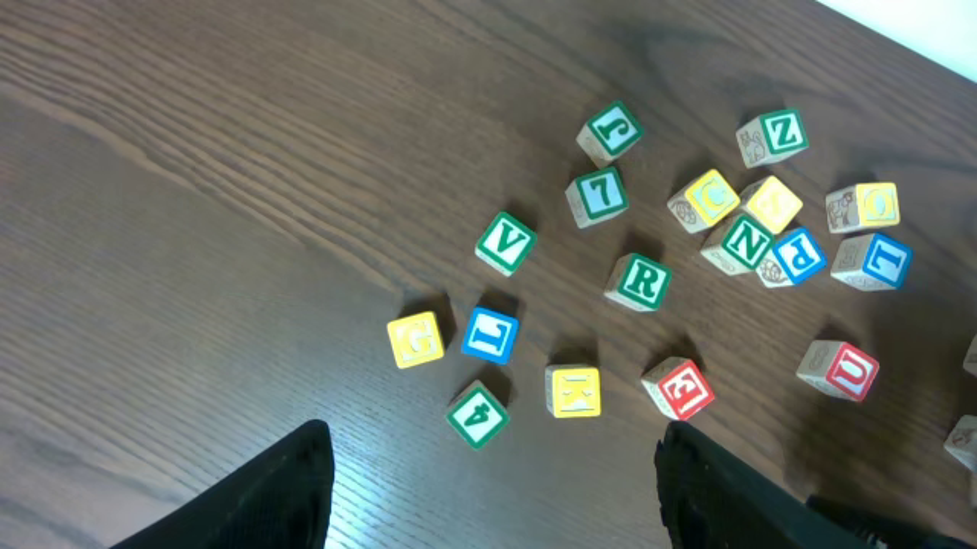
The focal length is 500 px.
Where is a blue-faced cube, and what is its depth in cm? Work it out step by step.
Pixel: (493, 327)
Edge pixels: (467, 328), (513, 343)
Apparent size = sqrt((513 - 467)^2 + (343 - 328)^2) = 48 px
Physical size ≈ 3.1 cm
Depth = focal length * physical size / apparent size = 500 * 3.1 / 48 = 32.3 cm
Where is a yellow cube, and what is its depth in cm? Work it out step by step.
Pixel: (415, 336)
Edge pixels: (409, 316), (421, 363)
Apparent size = sqrt((421 - 409)^2 + (363 - 316)^2) = 49 px
Physical size ≈ 3.1 cm
Depth = focal length * physical size / apparent size = 500 * 3.1 / 49 = 31.6 cm
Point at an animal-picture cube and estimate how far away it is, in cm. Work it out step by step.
Pixel: (596, 191)
Edge pixels: (570, 206), (623, 188)
Apparent size = sqrt((623 - 570)^2 + (206 - 188)^2) = 56 px
Physical size ≈ 3.7 cm
Depth = focal length * physical size / apparent size = 500 * 3.7 / 56 = 33.0 cm
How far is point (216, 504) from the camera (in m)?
0.063
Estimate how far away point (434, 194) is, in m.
0.353
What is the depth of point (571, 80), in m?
0.368
